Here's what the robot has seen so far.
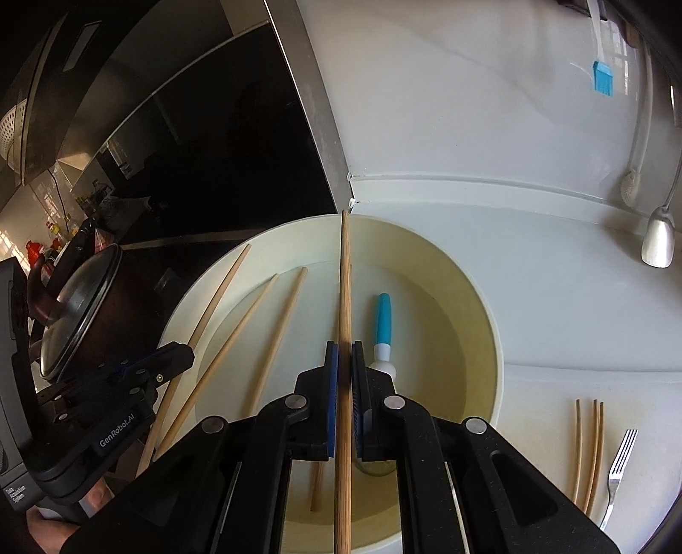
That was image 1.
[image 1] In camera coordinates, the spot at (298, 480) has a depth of 165 mm.
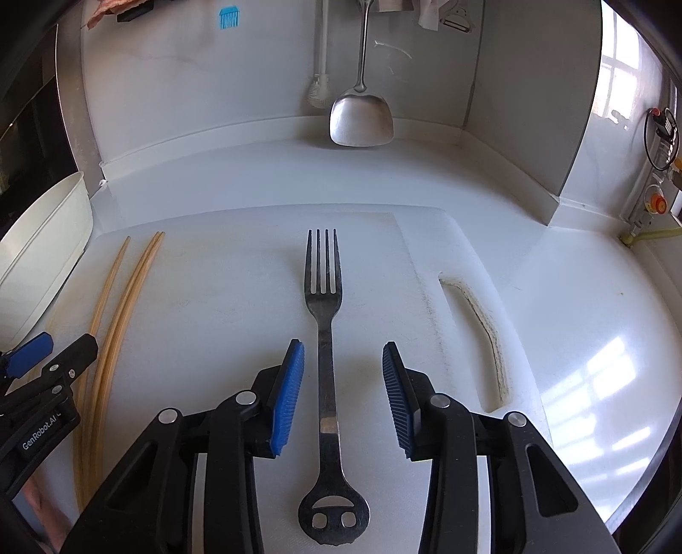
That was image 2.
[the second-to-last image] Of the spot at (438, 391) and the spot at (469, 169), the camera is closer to the spot at (438, 391).
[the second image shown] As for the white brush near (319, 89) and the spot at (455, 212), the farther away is the white brush near (319, 89).
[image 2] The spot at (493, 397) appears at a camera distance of 119 mm.
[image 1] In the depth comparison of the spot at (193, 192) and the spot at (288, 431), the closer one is the spot at (288, 431).
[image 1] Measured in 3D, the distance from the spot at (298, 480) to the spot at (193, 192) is 437 mm.
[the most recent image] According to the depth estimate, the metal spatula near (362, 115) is 315 mm from the camera.
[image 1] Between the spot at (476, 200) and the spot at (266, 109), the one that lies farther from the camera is the spot at (476, 200).
